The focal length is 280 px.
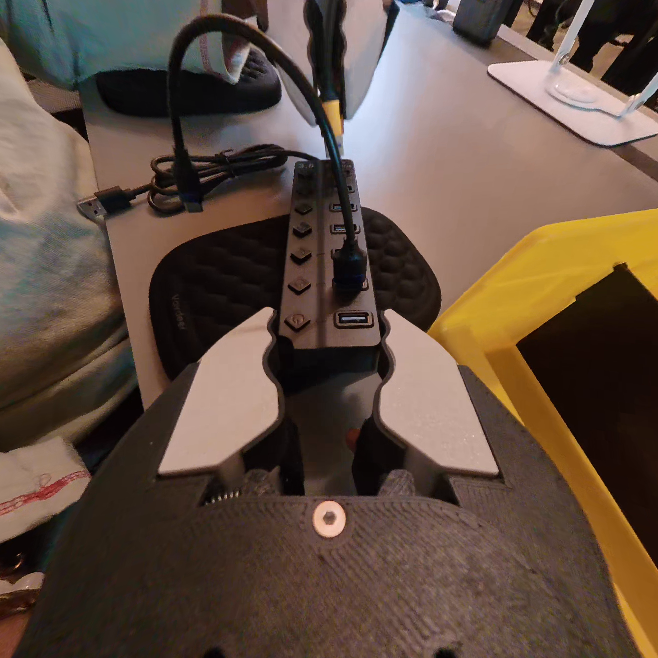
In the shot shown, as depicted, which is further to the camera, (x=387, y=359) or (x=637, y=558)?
(x=637, y=558)

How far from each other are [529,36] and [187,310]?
92.77 inches

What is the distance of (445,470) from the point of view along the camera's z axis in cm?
6.2

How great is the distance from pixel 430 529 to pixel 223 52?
357 mm

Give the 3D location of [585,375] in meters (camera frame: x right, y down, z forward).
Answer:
(0.138, 0.025, 0.148)

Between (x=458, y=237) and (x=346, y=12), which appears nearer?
(x=346, y=12)

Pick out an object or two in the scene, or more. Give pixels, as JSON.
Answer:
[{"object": "black USB hub", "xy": [327, 270]}, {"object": "coiled black cable", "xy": [213, 174]}]

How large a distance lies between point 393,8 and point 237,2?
0.516 ft

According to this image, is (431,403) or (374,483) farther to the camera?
(374,483)

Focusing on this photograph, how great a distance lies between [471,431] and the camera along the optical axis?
0.071 m

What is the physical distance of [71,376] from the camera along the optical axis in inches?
8.06

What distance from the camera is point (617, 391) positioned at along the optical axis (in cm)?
13.6

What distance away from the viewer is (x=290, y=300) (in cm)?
13.0

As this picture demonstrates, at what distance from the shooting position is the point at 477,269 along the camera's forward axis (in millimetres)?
225

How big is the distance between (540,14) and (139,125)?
2159mm

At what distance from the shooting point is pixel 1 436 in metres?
0.194

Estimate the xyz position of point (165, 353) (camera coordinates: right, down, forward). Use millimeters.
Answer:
(-88, 13, 148)

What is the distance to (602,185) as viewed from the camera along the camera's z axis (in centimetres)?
31.0
